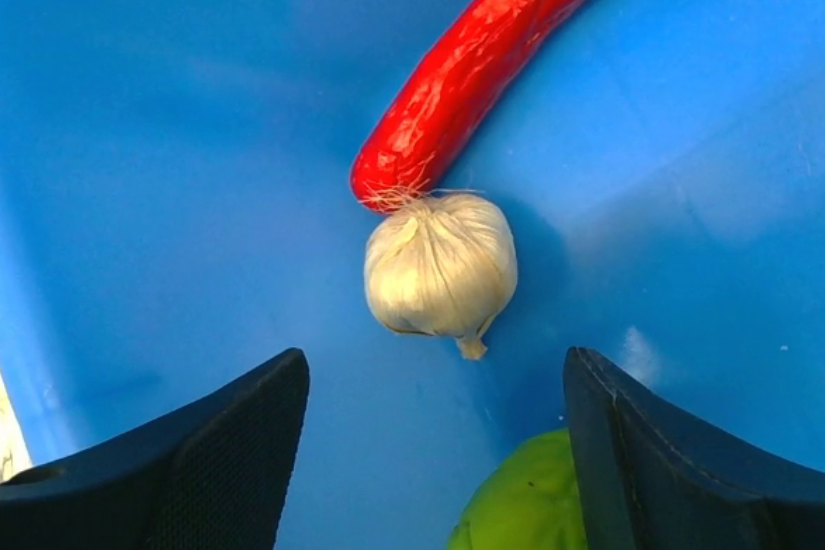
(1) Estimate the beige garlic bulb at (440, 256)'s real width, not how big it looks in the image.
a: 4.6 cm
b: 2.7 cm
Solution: a
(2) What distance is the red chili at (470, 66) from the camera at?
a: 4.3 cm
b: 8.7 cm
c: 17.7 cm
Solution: c
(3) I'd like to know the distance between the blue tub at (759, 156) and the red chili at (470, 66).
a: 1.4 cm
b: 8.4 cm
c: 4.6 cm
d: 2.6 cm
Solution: b
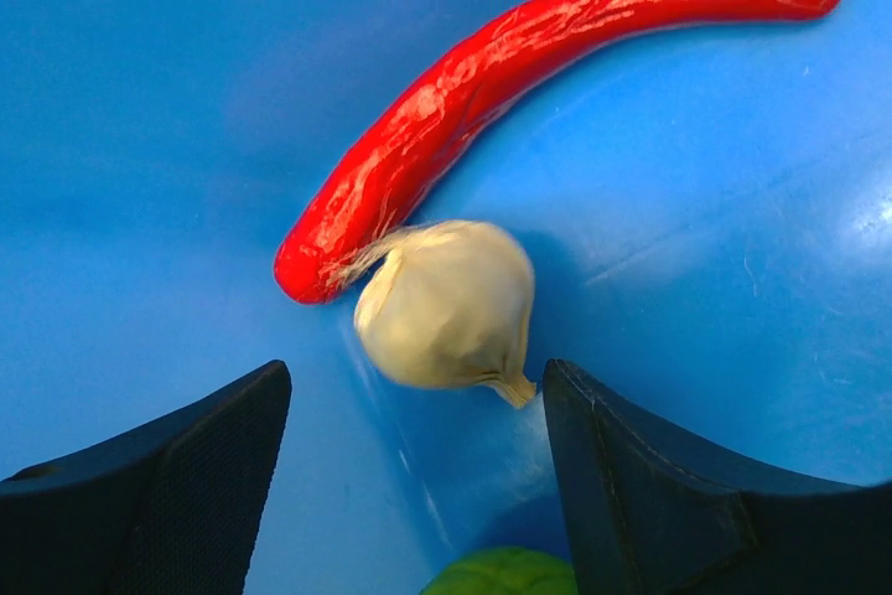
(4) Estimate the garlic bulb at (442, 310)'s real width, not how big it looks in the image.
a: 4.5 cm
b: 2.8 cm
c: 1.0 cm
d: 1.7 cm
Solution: a
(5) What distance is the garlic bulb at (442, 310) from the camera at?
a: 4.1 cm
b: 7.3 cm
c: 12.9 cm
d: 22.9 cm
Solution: c
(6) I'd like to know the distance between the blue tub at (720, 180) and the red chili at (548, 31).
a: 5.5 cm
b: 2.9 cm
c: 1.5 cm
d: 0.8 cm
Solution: a
